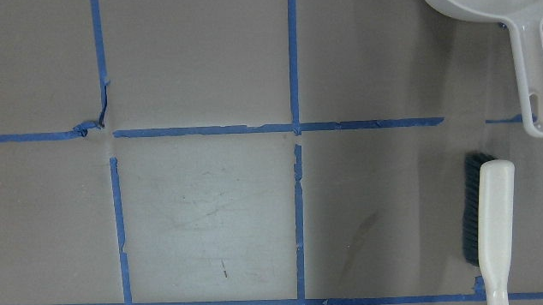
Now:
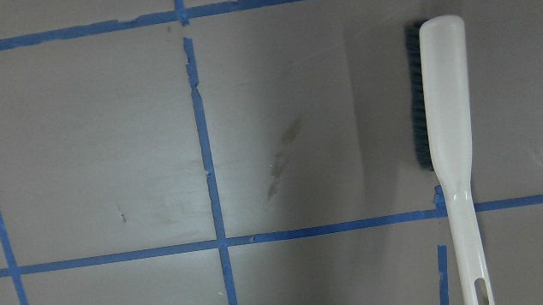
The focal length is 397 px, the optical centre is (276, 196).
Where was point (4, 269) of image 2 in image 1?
[121, 304]
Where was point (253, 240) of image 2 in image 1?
[326, 302]
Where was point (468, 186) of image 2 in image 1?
[505, 286]
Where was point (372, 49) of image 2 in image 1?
[438, 168]
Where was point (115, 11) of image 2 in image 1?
[246, 120]
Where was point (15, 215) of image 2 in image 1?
[139, 262]
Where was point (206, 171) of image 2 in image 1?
[297, 245]
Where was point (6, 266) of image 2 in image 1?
[123, 301]
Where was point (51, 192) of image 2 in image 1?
[172, 248]
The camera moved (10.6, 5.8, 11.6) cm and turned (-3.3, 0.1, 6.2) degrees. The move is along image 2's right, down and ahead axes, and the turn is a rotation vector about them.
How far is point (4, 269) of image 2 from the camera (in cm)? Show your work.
Same point in image 1: (121, 304)
Lens distortion: small
Without the rotation = (121, 304) rotated by (3.3, -0.1, -6.2) degrees = (134, 296)
Disparity in x = 134 - 4 = 130 px
Pixels from centre = 134 - 276 = -142 px
Depth = (focal length * move right - pixels from centre * move ahead) / disparity = (397 * 10.6 - (-142) * 11.6) / 130 = (4208.2 - (-1647.2)) / 130 = 5855.4 / 130 = 45.0 cm
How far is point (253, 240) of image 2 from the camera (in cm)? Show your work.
Same point in image 1: (326, 302)
Lens distortion: small
Without the rotation = (326, 302) rotated by (3.3, -0.1, -6.2) degrees = (334, 272)
Disparity in x = 334 - 253 = 81 px
Pixels from centre = 334 - 276 = 58 px
Depth = (focal length * move right - pixels from centre * move ahead) / disparity = (397 * 10.6 - 58 * 11.6) / 81 = (4208.2 - 672.8) / 81 = 3535.4 / 81 = 43.6 cm
